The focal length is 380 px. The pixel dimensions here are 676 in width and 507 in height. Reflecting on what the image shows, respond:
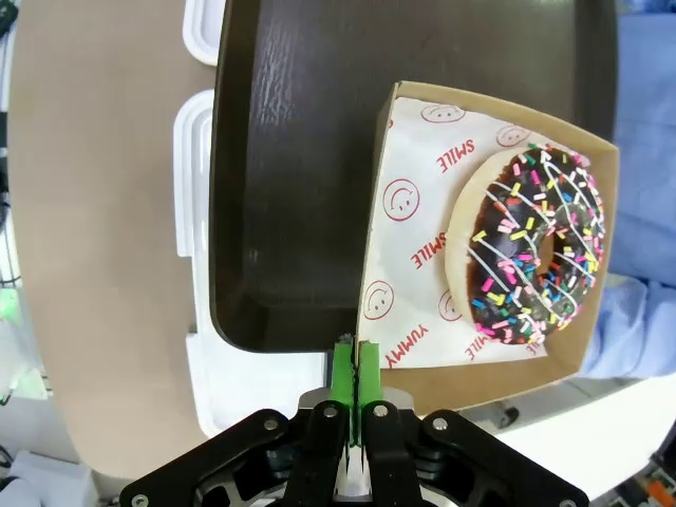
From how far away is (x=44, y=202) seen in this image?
36.2 cm

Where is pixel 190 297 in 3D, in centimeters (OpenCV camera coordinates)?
(-18.1, 4.2, 44.3)

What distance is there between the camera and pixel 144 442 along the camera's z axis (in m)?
0.496

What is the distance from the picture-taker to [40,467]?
1.326 meters

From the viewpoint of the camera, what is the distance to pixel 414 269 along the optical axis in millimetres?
172

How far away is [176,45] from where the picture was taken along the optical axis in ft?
1.140

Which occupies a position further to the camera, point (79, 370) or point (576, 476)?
point (576, 476)

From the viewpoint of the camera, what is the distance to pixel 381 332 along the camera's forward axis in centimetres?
17.6

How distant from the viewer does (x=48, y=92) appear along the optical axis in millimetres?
322

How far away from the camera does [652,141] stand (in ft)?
1.192

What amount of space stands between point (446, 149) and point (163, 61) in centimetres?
35.0

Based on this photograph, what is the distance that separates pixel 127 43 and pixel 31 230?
25.6 centimetres

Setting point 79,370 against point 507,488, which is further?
point 79,370

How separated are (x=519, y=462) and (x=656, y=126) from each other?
52.2 cm

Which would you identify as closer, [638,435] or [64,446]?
[638,435]

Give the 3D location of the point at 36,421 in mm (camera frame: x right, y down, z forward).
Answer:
(-1500, 789, 1342)

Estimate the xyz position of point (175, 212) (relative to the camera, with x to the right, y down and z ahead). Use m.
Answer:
(-0.175, -0.054, 0.383)

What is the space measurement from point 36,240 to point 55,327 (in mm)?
123

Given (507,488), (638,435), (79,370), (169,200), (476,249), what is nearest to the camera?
(507,488)

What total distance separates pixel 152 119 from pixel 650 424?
1.630 m

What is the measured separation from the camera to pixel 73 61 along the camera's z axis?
1.049 feet

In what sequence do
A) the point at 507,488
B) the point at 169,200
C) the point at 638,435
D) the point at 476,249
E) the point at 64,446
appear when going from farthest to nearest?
the point at 64,446, the point at 638,435, the point at 169,200, the point at 476,249, the point at 507,488

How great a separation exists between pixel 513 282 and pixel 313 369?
39.5 cm
